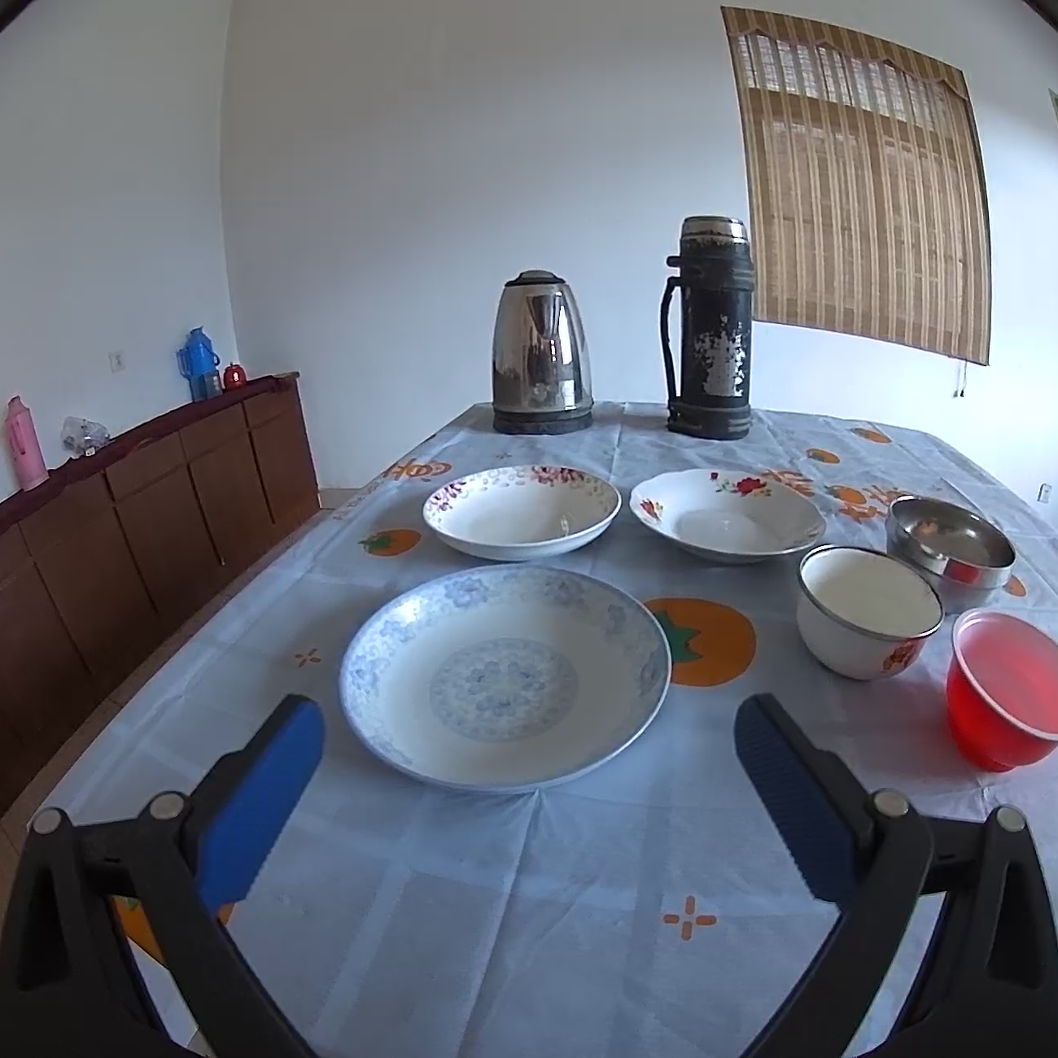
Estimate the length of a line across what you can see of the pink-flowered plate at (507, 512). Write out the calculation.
Physical size ≈ 17.4 cm
Opposite edges: (426, 523), (620, 501)
Size in pixels = sqrt((620 - 426)^2 + (523 - 501)^2) = 195 px
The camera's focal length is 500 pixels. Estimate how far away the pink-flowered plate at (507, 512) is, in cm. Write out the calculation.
Distance from the camera = focal length * physical size / size in pixels = 500 * 17.4 / 195 = 44.6 cm
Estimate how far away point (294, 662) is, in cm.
30.5
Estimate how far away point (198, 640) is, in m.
0.327
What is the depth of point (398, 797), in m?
0.216
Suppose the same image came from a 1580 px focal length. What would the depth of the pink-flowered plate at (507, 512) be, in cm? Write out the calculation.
Distance from the camera = focal length * physical size / size in pixels = 1580 * 17.4 / 195 = 141.0 cm
